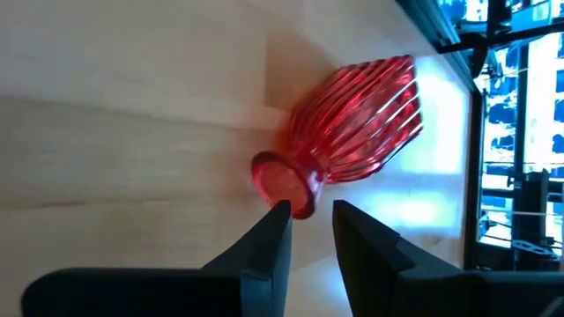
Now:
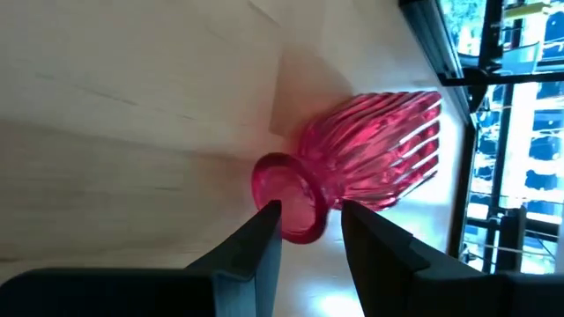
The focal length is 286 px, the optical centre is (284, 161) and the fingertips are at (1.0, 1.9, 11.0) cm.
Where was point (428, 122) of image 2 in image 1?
[405, 86]
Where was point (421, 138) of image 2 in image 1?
[399, 102]
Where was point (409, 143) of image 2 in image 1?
[388, 110]
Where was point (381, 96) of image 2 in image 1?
[359, 67]
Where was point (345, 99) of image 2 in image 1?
[330, 73]
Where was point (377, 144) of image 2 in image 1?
[358, 118]
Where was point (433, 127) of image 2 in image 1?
[409, 89]
